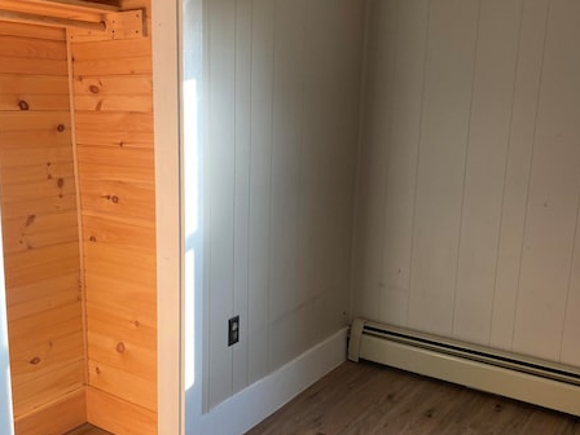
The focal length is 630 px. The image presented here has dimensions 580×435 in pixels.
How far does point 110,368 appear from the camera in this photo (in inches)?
97.1

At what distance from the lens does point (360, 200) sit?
125 inches

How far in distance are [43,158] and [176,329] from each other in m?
0.81

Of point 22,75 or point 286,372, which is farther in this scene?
point 286,372

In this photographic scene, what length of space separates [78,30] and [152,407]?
4.73 ft

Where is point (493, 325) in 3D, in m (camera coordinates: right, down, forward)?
(0.93, 0.50, 2.94)

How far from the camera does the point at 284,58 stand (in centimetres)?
248

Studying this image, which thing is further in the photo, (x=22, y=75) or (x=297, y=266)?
(x=297, y=266)

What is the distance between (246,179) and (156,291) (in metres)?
0.54

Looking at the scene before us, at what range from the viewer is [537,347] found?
2845 millimetres

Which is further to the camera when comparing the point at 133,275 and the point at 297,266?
the point at 297,266

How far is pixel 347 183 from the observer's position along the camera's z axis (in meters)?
3.08

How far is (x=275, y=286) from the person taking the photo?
2626 millimetres

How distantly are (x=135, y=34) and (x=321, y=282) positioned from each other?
4.71 feet

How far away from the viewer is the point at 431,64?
115 inches

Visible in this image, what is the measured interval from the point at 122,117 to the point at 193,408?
1083 mm

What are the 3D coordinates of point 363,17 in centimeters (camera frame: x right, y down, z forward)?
(34, -94, 301)

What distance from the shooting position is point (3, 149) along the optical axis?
2127mm

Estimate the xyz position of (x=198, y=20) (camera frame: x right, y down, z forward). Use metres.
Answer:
(-0.29, -0.63, 2.00)

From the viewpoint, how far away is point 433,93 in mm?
2927

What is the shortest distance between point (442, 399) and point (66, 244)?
180 centimetres
